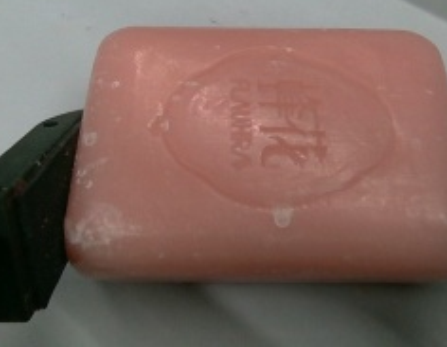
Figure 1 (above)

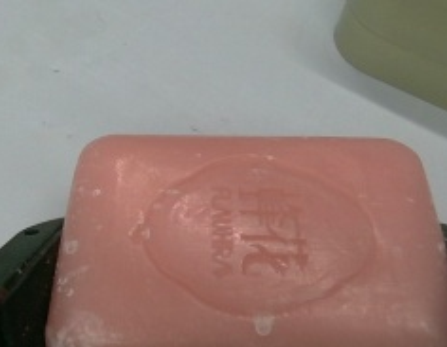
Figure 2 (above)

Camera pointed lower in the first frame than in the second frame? yes
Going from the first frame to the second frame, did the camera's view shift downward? no
